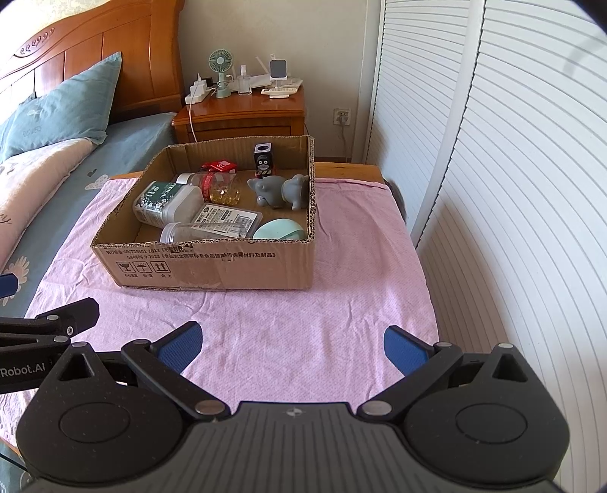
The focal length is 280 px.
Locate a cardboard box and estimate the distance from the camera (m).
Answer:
[213,267], 0.277 m

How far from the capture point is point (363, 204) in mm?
405

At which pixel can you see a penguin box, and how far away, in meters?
[264, 159], 0.396 meters

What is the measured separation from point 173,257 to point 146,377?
21.9cm

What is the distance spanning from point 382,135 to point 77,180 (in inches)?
45.20

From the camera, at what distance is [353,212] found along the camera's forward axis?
396 millimetres

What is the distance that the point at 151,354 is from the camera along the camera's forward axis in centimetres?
8.6

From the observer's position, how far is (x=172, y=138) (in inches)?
35.37

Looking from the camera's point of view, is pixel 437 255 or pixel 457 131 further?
pixel 437 255

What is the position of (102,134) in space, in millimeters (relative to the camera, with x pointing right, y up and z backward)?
(-710, 467, -791)

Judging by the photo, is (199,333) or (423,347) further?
(199,333)

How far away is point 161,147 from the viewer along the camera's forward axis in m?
0.834

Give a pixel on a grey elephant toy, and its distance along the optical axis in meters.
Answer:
(281, 192), 0.345 meters

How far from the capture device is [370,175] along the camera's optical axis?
0.469 metres

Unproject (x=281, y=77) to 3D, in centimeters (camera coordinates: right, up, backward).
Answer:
(-4.7, 68.4, -90.0)

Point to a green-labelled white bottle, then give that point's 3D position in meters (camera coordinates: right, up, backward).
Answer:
(167, 203), at (-0.158, 0.071, -0.324)

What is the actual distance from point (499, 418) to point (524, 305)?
398 millimetres

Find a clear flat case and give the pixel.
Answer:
[220,222]

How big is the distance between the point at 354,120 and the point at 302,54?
1.376 feet

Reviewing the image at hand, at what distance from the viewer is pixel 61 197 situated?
0.607 m

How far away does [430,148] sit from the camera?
0.657m

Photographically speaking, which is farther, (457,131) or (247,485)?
(457,131)

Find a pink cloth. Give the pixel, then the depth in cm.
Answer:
(357, 266), 33.3 cm
